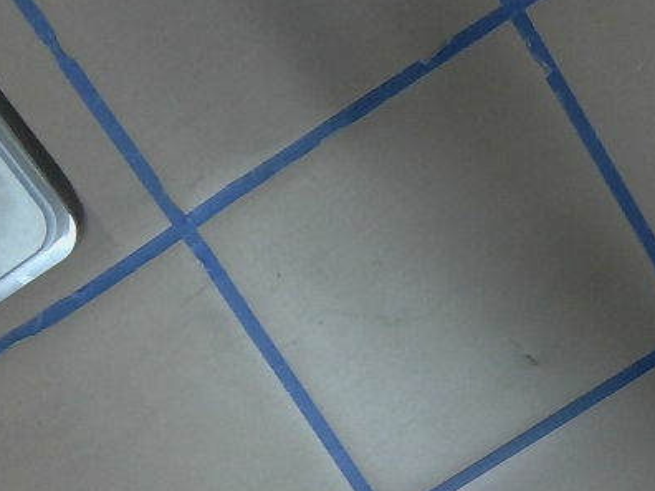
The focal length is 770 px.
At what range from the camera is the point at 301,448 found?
50.1cm

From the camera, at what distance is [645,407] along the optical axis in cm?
49.2

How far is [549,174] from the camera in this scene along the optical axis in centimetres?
47.3

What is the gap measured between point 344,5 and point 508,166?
13.9 centimetres

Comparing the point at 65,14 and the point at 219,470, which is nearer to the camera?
the point at 65,14

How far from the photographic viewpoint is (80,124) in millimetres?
475

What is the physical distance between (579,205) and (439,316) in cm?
11.3

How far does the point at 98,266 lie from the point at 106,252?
1.1 cm

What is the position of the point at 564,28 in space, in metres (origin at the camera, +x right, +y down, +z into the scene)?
(0.145, -0.132, 0.461)

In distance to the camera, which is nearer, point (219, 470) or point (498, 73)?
point (498, 73)

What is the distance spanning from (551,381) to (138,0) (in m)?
0.348

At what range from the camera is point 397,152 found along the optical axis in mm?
473

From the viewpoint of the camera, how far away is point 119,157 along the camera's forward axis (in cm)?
47.7

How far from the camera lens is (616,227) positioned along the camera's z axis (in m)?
0.477

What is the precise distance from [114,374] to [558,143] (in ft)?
1.033

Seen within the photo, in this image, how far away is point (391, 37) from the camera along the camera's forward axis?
0.464 meters

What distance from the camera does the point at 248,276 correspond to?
0.486 metres

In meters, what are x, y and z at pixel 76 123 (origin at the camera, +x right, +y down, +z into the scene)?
(-0.150, -0.073, 0.475)

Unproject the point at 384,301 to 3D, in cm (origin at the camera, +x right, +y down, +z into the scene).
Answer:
(3.6, 3.6, 48.6)

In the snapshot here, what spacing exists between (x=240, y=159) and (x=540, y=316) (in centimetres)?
21.4
